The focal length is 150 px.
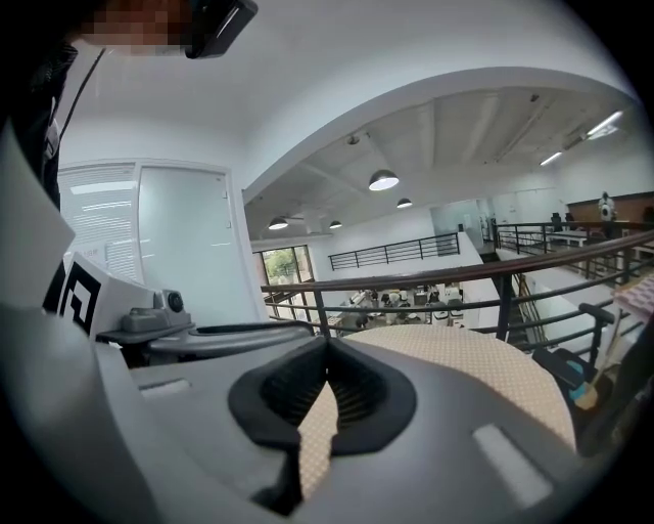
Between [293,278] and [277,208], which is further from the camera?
[293,278]

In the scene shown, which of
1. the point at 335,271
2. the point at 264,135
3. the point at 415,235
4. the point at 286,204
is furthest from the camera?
the point at 335,271

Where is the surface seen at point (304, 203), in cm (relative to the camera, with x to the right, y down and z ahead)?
(-99.1, -236.3, 605.9)

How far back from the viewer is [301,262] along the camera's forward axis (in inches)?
302.49

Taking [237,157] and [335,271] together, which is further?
[335,271]

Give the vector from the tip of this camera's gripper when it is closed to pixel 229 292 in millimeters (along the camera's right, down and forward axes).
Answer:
(-1069, 292, 1384)

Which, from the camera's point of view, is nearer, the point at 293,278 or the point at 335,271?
the point at 293,278

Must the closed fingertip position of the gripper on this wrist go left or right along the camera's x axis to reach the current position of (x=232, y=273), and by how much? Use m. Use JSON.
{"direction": "left", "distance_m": 1.057}

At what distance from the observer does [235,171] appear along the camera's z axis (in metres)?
1.596

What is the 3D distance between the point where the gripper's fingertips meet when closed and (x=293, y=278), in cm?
732.4

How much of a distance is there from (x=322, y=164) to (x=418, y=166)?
12.656ft

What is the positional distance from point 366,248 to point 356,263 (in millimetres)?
979

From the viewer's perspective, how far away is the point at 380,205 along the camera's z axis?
6743 mm

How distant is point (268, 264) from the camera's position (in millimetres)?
6137

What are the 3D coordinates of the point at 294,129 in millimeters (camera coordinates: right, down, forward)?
(-312, -1230, 1167)

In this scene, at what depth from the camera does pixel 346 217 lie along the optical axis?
302.37 inches

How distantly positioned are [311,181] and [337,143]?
181.1 centimetres

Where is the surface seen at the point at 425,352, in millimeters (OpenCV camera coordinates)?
(409, 386, 523)

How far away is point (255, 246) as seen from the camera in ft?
16.896

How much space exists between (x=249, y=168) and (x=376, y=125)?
3143 mm

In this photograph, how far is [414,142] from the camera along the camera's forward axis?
347.7 cm

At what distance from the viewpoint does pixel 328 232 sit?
8.321 meters

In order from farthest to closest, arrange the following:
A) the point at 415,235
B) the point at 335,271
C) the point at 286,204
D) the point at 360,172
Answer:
1. the point at 335,271
2. the point at 415,235
3. the point at 286,204
4. the point at 360,172

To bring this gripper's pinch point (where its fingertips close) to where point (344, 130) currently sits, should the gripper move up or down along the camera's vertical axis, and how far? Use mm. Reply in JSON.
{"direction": "up", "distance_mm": 1156}

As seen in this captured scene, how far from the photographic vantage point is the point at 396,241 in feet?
22.945

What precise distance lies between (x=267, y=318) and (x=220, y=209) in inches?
55.30

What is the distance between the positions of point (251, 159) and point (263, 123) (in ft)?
1.603
